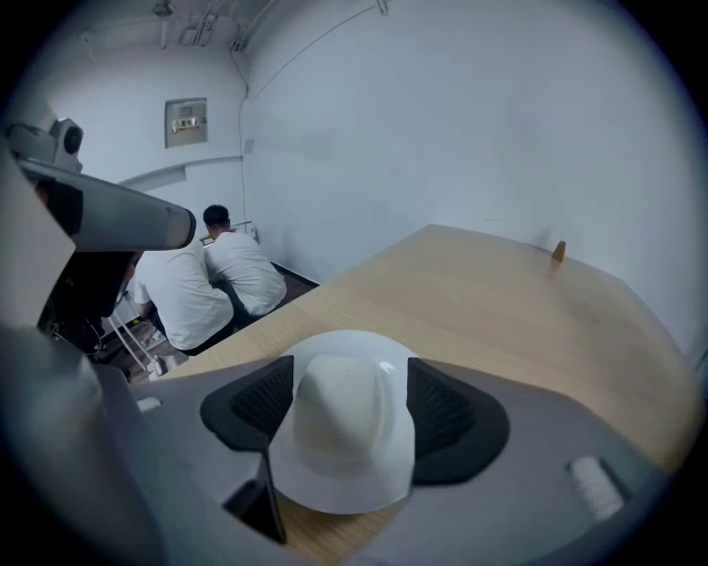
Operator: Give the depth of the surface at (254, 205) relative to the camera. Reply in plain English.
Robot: About 1.68 m from the camera.
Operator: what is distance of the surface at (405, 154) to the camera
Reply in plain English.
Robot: The surface at (405, 154) sits about 0.63 m away.
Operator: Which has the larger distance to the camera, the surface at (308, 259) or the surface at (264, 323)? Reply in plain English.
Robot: the surface at (308, 259)
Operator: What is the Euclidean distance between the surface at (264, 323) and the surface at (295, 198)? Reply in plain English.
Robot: ~1.27 m
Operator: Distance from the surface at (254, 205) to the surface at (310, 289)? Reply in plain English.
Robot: Best guess: 1.20 m.
